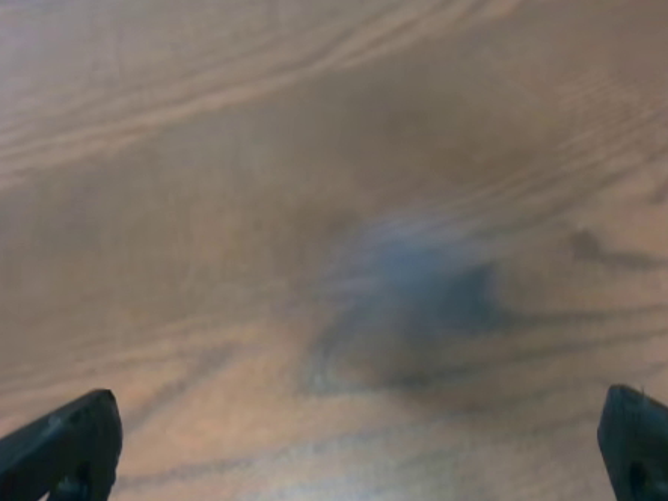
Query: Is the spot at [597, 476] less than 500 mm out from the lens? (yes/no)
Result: Yes.
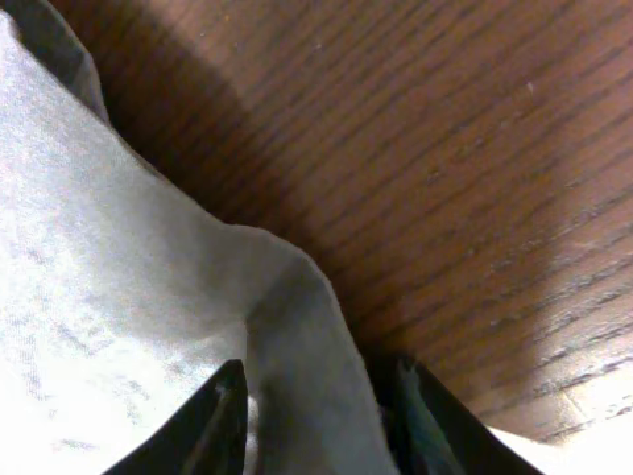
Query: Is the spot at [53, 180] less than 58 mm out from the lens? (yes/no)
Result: No.
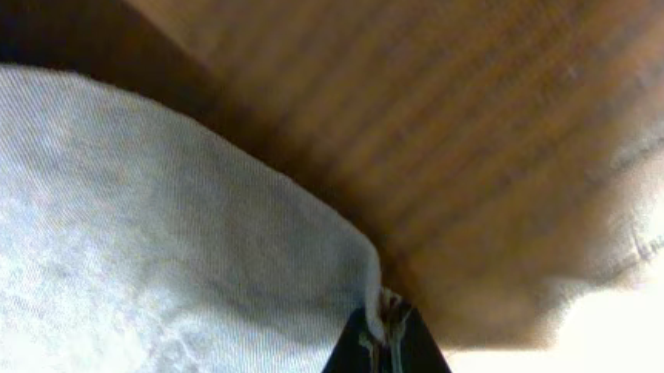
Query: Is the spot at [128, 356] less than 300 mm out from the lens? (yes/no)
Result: Yes.
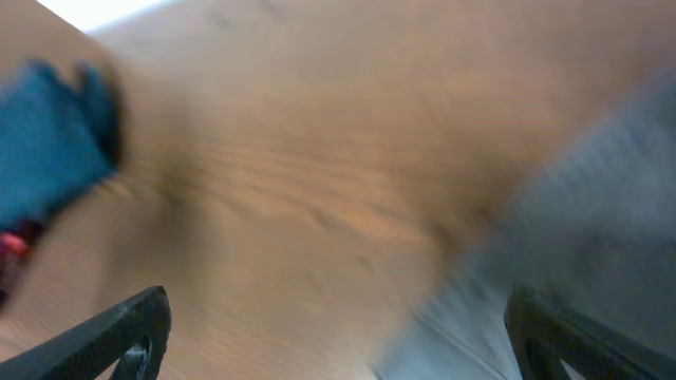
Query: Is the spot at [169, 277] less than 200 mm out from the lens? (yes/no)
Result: No.
